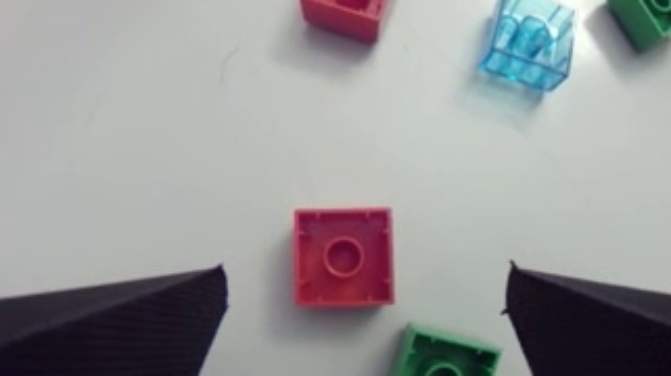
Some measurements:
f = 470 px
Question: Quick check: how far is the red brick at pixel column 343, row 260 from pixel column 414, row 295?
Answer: Close to 3.4 cm.

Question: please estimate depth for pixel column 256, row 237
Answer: Around 17.6 cm.

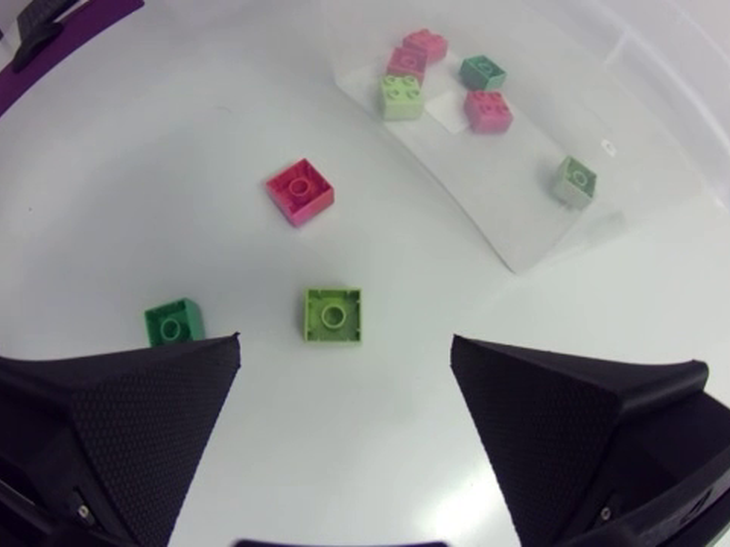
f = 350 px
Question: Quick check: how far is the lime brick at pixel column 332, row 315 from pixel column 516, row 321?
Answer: Close to 12.3 cm.

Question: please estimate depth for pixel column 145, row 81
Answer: Around 26.6 cm.

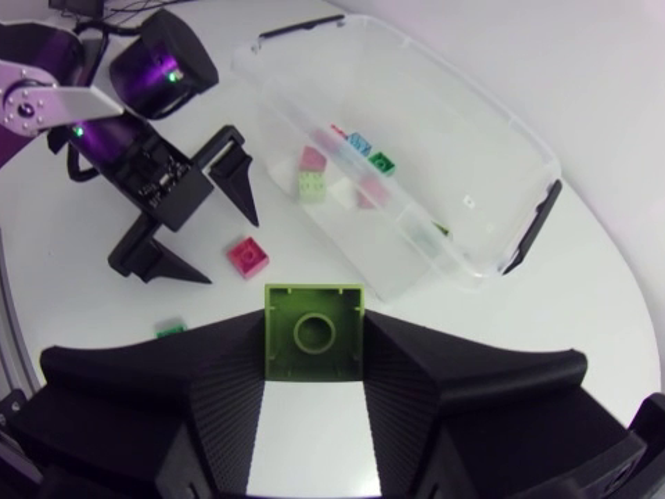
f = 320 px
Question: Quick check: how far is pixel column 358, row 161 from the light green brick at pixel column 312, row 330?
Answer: Close to 12.3 cm.

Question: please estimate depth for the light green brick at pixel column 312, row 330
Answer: Around 10.1 cm.

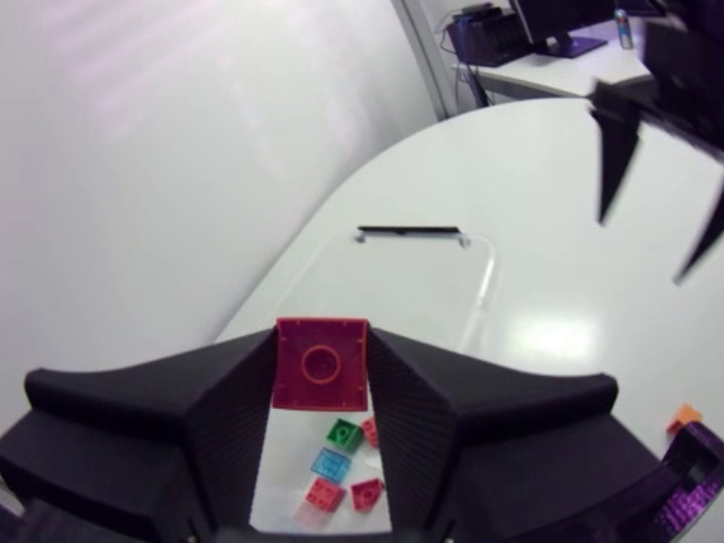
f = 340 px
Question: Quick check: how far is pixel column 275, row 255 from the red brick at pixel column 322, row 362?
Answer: Close to 64.9 cm.

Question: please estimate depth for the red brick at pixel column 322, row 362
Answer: Around 10.7 cm.

